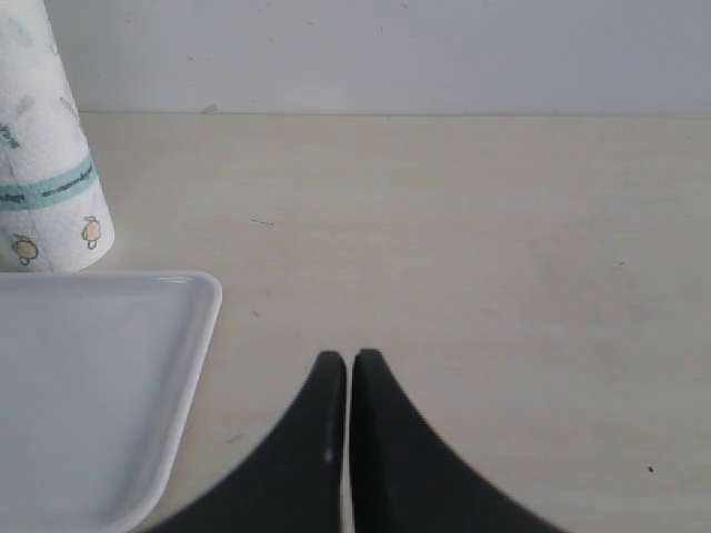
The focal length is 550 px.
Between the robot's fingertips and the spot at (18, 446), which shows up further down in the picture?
The spot at (18, 446).

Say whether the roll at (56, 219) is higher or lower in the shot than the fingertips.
Higher.

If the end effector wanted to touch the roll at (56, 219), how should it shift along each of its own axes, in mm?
Left: 210 millimeters, then down: 50 millimeters, then forward: 279 millimeters.

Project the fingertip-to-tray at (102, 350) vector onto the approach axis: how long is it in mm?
210 millimeters.

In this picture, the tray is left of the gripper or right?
Left.

